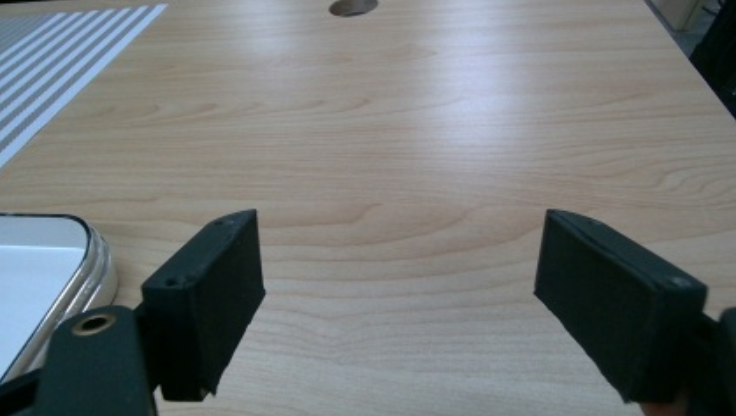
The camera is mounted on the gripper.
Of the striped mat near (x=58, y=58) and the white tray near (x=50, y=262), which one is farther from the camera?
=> The striped mat
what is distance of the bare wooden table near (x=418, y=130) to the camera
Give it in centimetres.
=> 24.4 cm
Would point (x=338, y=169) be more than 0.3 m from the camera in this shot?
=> No
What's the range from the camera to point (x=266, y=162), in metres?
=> 0.241 m
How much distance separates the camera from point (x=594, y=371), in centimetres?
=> 14.3 cm
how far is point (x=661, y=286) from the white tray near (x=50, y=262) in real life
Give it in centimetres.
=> 25.4 cm
